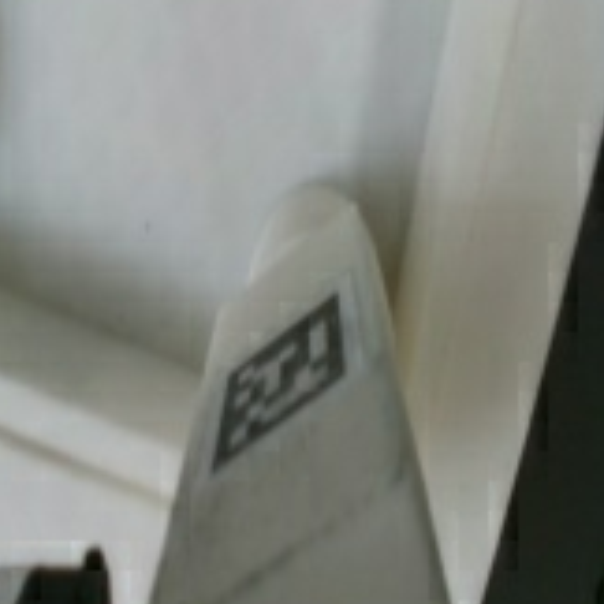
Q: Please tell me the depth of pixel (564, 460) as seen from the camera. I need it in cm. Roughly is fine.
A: About 16 cm.
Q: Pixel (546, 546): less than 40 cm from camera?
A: Yes.
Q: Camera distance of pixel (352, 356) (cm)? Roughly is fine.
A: I'd estimate 7 cm.
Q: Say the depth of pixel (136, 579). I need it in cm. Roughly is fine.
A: 13 cm or so.
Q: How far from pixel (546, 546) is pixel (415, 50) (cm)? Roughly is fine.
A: They're about 9 cm apart.
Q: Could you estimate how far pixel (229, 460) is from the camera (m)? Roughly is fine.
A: Roughly 0.07 m.
